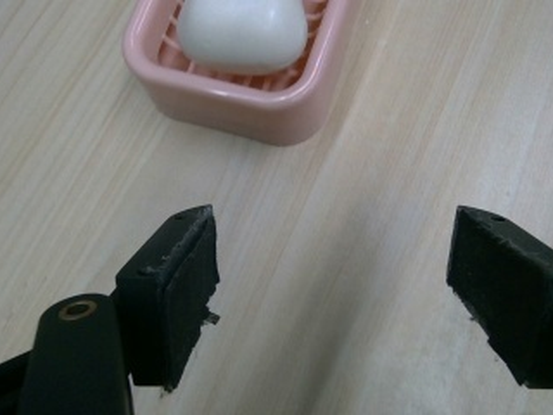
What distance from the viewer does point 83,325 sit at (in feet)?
0.210

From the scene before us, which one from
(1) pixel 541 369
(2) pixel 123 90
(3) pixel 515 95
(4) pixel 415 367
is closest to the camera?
(1) pixel 541 369

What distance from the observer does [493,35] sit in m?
0.174

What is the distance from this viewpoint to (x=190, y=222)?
9.0 centimetres

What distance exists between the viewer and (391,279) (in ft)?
0.505

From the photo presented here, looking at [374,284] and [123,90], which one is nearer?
[374,284]

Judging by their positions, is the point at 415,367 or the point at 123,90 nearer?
the point at 415,367

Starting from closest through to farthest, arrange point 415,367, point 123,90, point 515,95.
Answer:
point 415,367 → point 515,95 → point 123,90

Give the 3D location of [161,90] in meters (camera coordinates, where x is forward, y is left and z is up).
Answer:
(0.159, 0.047, 0.048)

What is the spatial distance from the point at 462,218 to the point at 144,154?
14.2 cm

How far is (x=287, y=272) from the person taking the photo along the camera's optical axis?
0.159 meters

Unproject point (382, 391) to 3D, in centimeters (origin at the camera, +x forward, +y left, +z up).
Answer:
(14.5, -4.2, -7.3)

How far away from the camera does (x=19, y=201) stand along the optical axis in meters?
0.180

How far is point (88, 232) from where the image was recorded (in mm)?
173

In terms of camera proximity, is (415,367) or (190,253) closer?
(190,253)

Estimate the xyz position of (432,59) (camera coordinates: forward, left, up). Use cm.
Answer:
(17.5, -7.5, 7.1)

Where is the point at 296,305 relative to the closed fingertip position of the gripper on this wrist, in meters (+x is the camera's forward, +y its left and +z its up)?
(0.043, 0.009, -0.033)

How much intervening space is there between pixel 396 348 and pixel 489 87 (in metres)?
0.126

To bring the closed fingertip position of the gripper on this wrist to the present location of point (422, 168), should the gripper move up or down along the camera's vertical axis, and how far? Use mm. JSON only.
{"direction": "up", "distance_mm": 25}

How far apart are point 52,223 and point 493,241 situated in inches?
6.98

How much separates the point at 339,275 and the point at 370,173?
4.7 centimetres

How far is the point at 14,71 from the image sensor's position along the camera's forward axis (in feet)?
0.650

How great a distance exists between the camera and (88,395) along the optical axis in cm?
5.1

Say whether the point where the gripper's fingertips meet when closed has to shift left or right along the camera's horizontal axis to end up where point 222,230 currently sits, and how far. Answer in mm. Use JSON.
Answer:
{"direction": "left", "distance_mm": 41}

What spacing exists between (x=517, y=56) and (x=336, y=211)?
11.6cm

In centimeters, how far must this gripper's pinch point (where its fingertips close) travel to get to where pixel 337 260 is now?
4.9

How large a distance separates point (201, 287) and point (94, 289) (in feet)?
0.332
